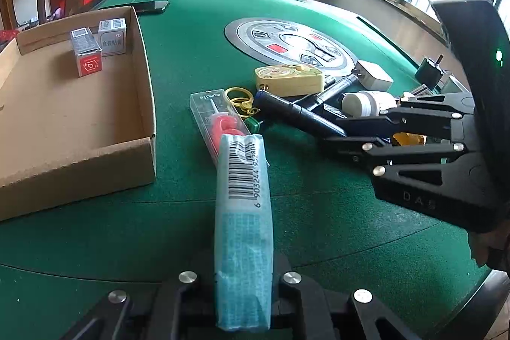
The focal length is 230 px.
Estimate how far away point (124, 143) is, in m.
0.111
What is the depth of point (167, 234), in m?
0.125
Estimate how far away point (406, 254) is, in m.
0.136
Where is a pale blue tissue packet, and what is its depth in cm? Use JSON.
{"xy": [243, 210], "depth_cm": 8.1}
